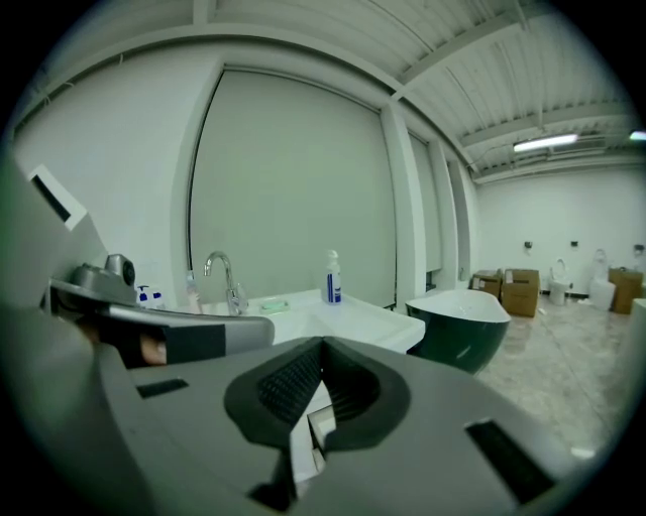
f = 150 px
- estimated depth of the spot at pixel <457, 261>: 1.638 m
- the spot at pixel <225, 292> camera range: 0.710 m
- camera range to the spot at pixel <343, 291>: 1.054 m
- the spot at pixel <235, 199> camera range: 0.715 m
- distance from camera to the spot at pixel <323, 329>: 0.491 m
- sensor-to-spot at pixel <410, 246> distance: 1.209 m
- camera depth of the spot at pixel <398, 262>: 1.314 m
